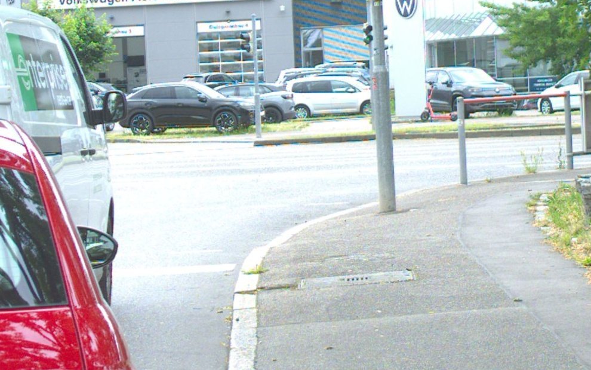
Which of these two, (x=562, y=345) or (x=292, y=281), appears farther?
(x=292, y=281)

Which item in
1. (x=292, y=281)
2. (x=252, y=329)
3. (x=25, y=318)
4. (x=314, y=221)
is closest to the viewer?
(x=25, y=318)

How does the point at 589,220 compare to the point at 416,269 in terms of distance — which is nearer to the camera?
the point at 416,269

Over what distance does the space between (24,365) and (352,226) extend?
49.3ft

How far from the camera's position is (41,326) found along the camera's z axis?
4.31 m

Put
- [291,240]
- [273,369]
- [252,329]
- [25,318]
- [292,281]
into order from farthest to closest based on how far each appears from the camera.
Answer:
[291,240]
[292,281]
[252,329]
[273,369]
[25,318]

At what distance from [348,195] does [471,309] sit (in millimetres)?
11508

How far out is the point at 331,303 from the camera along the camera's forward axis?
12.8m

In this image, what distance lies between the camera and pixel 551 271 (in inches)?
537

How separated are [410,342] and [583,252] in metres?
3.84

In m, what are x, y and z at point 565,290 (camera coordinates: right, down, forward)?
(1.65, 0.64, 12.61)

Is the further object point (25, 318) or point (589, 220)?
point (589, 220)

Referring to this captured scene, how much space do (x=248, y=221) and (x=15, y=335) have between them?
52.4 ft

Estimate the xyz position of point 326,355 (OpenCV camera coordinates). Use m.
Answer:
(0.16, 0.88, 10.66)

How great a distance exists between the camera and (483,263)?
1422 cm

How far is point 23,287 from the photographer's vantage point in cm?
443

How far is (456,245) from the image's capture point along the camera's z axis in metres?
15.8

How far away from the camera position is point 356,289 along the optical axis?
525 inches

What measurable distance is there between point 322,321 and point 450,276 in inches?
71.6

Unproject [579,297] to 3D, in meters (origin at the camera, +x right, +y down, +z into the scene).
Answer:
(1.70, 0.67, 12.30)

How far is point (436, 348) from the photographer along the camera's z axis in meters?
10.6

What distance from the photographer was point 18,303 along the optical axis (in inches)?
174

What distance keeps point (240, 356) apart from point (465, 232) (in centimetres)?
586
